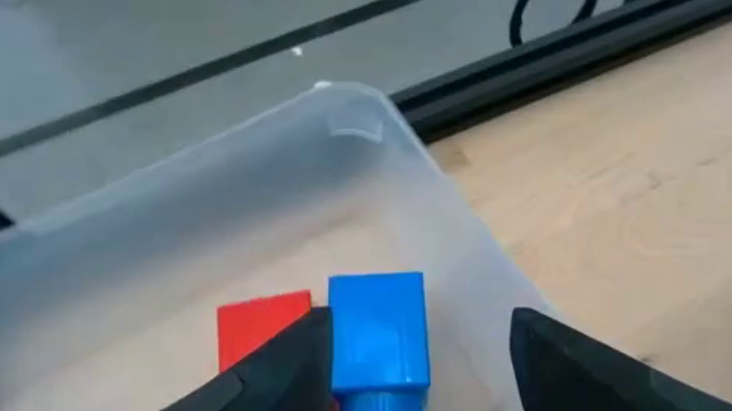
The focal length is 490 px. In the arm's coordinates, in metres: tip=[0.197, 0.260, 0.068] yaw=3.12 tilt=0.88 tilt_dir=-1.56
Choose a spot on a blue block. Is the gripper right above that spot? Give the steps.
Blue block: pixel (378, 345)
Going straight down, the gripper lands at: (414, 385)
Gap right in the image ≈ -0.011 m
Gap up in the image ≈ 0.013 m
Image right, in the arm's axes = (cos(yaw), sin(yaw)) = (cos(3.12), sin(3.12)) = (-1.000, 0.022)
Image up, in the arm's axes = (-sin(yaw), cos(yaw)) = (-0.022, -1.000)
Move = gap right * image right + gap up * image up = -0.011 * (-1.000, 0.022) + 0.013 * (-0.022, -1.000) = (0.011, -0.013) m
Target = tip + move = (0.197, 0.260) + (0.011, -0.013) = (0.208, 0.247) m
Distance to move = sqrt(0.011^2 + (-0.013)^2) = 0.017 m
Lined up (within 0.02 m)? 0.017 < 0.02, so yes
